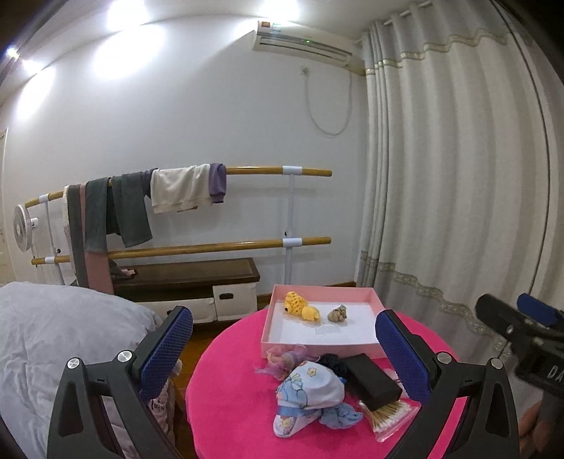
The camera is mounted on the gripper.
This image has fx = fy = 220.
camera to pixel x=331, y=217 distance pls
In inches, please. 74.5
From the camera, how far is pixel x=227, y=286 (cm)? 140.1
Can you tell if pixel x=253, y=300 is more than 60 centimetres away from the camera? Yes.
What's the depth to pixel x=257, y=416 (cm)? 26.0
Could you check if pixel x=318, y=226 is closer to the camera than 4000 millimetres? Yes.
